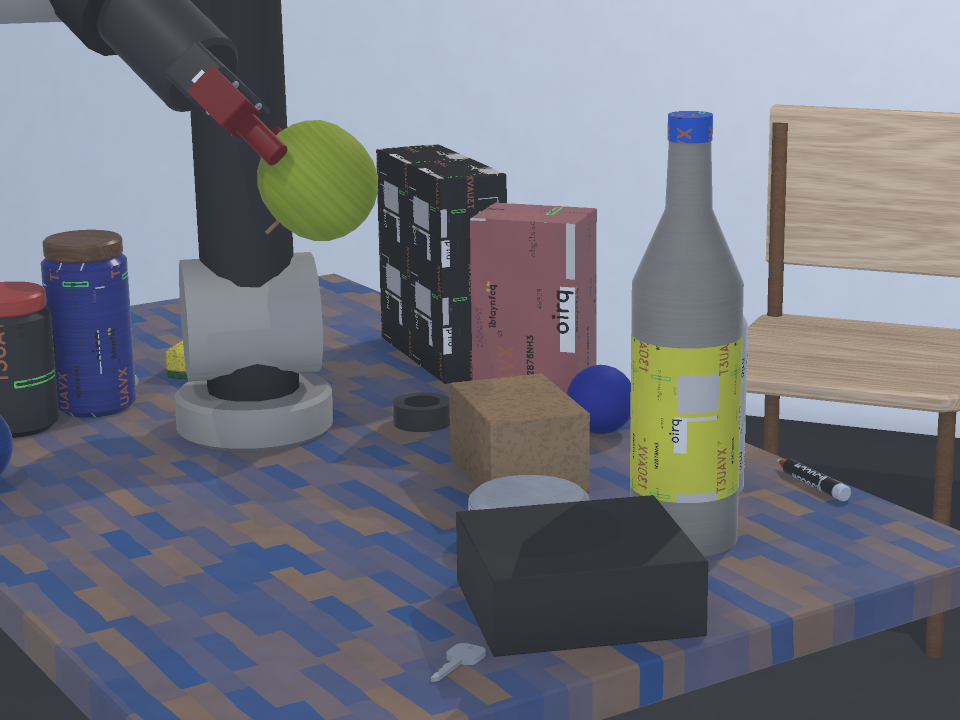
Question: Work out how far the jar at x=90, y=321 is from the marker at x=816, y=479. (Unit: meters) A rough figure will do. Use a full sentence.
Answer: The vector from the jar at x=90, y=321 to the marker at x=816, y=479 has a length of 0.6 m.

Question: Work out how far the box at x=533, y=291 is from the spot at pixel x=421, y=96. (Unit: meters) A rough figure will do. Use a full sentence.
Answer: The vector from the box at x=533, y=291 to the spot at pixel x=421, y=96 has a length of 3.0 m.

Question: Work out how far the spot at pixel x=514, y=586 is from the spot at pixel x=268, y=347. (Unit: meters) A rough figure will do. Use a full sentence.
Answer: The vector from the spot at pixel x=514, y=586 to the spot at pixel x=268, y=347 has a length of 0.5 m.

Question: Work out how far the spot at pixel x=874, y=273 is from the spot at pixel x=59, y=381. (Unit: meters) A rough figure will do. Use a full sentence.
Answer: The vector from the spot at pixel x=874, y=273 to the spot at pixel x=59, y=381 has a length of 2.9 m.

